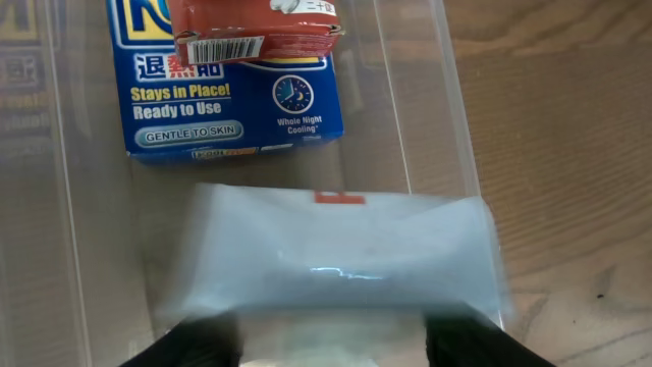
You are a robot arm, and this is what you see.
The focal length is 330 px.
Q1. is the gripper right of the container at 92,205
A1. yes

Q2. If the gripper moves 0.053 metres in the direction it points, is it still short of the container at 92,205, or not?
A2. yes

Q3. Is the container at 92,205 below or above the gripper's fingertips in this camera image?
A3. above

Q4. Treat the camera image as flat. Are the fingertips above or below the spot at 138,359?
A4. above

